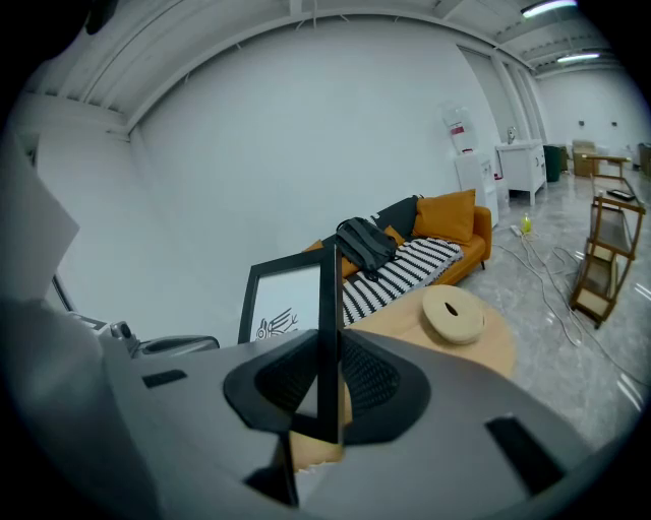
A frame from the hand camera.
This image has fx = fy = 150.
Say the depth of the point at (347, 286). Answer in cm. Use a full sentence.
Looking through the camera, the point at (347, 286) is about 104.2 centimeters away.

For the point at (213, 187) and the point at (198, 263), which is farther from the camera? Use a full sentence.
Given the point at (213, 187) and the point at (198, 263), the farther one from the lens is the point at (198, 263).

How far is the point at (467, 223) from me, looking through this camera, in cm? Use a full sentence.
From the lens, the point at (467, 223) is about 78.8 centimeters away.

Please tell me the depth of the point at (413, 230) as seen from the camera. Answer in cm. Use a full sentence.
The distance from the camera to the point at (413, 230) is 123.0 centimeters.

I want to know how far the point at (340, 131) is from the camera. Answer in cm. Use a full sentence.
From the lens, the point at (340, 131) is about 103.3 centimeters away.

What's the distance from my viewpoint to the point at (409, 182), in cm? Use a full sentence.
The point at (409, 182) appears at a camera distance of 123.0 centimeters.

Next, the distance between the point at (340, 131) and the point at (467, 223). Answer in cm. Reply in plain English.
Straight-line distance, the point at (340, 131) to the point at (467, 223): 117.2 centimeters.

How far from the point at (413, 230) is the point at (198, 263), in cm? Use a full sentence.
Taking depth into account, the point at (198, 263) and the point at (413, 230) are 201.9 centimeters apart.

